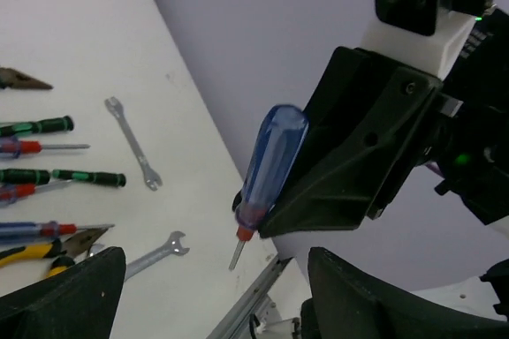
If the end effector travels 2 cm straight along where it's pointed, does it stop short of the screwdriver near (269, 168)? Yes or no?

Yes

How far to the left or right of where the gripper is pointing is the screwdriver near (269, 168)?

0.024 m to the right, more or less.

